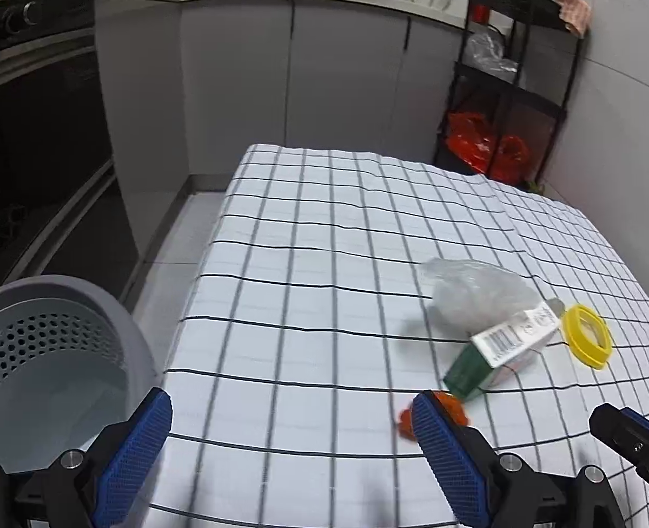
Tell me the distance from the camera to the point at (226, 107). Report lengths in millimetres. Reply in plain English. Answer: The estimated depth of the point at (226, 107) from the camera is 978 millimeters.
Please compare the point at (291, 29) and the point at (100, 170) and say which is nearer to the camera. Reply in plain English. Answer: Weighing the point at (291, 29) against the point at (100, 170) for camera distance, the nearer is the point at (100, 170).
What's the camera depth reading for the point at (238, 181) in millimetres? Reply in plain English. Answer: The camera sees the point at (238, 181) at a depth of 401 millimeters.
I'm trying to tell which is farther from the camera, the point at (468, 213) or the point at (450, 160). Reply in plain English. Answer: As for the point at (468, 213) and the point at (450, 160), the farther away is the point at (450, 160).
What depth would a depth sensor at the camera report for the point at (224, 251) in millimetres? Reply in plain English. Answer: The z-distance from the camera to the point at (224, 251) is 293 millimeters.
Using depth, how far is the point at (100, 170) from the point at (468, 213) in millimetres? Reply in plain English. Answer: Between the point at (100, 170) and the point at (468, 213), the distance is 645 millimeters.
